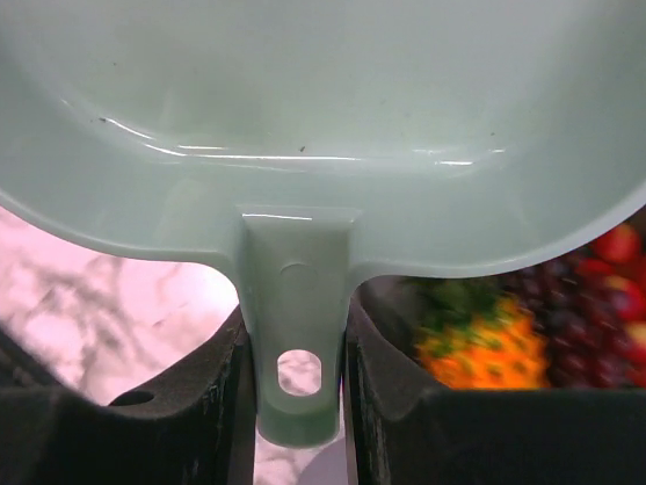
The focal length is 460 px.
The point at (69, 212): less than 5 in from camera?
yep

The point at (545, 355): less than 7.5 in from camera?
nope

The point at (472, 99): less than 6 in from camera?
yep

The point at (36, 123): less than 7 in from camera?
yep

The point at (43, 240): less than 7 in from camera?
nope

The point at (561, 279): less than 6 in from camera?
nope

